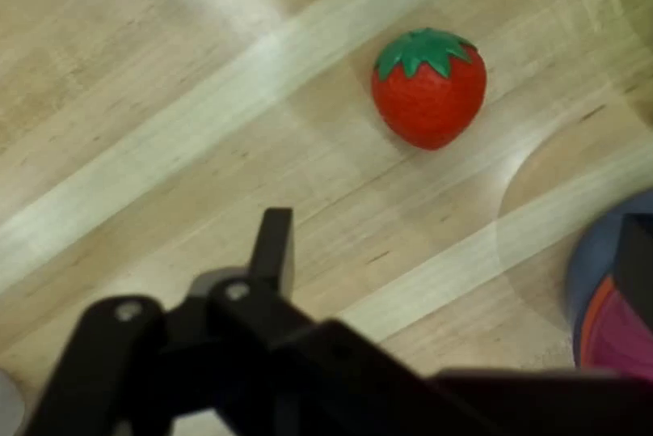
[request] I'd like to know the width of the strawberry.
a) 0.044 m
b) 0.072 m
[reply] a
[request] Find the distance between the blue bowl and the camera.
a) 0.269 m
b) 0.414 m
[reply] a
